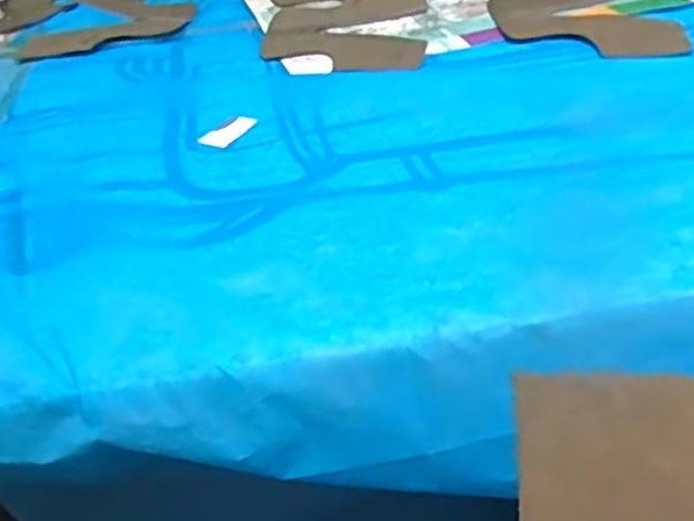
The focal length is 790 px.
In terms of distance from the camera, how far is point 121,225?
471 mm

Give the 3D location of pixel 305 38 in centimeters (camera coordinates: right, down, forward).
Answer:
(-3.9, -20.9, 74.5)

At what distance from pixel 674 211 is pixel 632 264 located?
63mm

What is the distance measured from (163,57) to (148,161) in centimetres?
22.6

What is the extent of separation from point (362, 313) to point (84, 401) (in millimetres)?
134

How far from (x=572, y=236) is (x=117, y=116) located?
1.222 feet

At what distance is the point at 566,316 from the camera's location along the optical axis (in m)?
0.38

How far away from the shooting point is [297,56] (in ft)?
2.36

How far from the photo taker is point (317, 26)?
772 millimetres

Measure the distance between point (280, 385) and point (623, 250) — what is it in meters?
0.20

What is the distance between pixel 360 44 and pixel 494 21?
13.4cm

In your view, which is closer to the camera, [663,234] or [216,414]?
[216,414]

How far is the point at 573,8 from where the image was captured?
75.2 cm

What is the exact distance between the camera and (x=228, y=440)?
0.36 metres

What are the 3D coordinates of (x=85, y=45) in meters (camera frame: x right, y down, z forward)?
(-0.257, -0.212, 0.775)

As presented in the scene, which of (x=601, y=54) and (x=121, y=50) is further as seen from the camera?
(x=121, y=50)

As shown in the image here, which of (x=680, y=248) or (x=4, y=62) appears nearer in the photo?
(x=680, y=248)

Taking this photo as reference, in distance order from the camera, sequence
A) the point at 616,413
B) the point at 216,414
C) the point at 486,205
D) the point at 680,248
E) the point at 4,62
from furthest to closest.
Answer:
the point at 4,62 > the point at 486,205 > the point at 680,248 > the point at 216,414 > the point at 616,413

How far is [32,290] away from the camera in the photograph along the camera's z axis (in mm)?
419

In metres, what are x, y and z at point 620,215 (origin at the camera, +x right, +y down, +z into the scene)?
(0.154, -0.025, 0.450)

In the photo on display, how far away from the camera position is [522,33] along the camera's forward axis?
0.71m

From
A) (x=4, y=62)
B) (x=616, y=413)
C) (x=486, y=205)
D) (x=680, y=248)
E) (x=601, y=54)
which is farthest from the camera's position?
(x=4, y=62)

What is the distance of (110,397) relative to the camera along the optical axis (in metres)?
0.35
